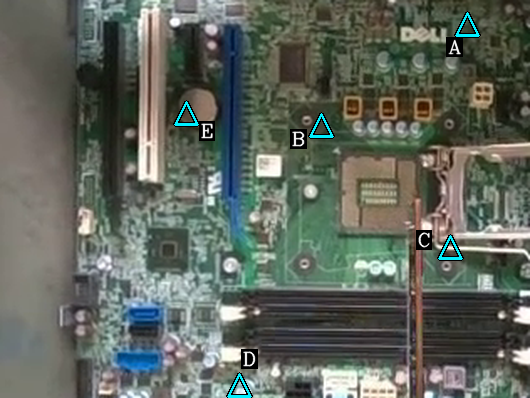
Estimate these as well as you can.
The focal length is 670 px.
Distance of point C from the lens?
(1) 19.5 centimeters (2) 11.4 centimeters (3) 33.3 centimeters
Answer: (3) 33.3 centimeters
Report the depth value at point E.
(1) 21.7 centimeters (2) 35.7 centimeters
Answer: (2) 35.7 centimeters
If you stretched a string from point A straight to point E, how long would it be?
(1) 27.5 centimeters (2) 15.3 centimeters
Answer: (2) 15.3 centimeters
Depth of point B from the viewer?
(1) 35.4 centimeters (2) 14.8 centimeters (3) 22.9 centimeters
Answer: (1) 35.4 centimeters
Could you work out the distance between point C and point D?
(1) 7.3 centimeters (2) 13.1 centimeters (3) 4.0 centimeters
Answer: (2) 13.1 centimeters
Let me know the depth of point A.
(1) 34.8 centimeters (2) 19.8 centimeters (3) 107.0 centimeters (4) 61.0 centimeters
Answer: (1) 34.8 centimeters
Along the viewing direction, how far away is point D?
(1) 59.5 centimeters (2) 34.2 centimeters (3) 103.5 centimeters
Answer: (2) 34.2 centimeters
